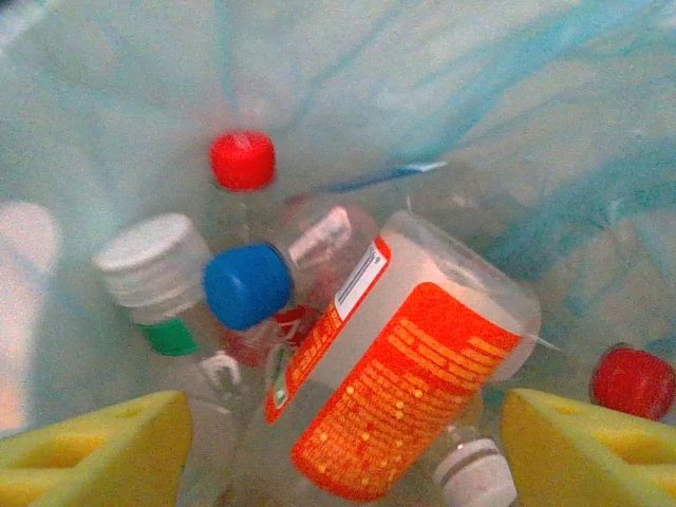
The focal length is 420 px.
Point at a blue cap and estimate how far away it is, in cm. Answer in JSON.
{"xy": [246, 285], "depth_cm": 14.5}
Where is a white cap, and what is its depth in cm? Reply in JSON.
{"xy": [153, 259], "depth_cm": 14.8}
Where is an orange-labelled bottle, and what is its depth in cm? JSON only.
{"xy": [412, 391], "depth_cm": 12.0}
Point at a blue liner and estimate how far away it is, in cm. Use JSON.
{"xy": [507, 95], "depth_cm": 20.6}
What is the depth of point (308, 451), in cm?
13.2
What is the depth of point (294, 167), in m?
0.222
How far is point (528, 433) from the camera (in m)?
0.082
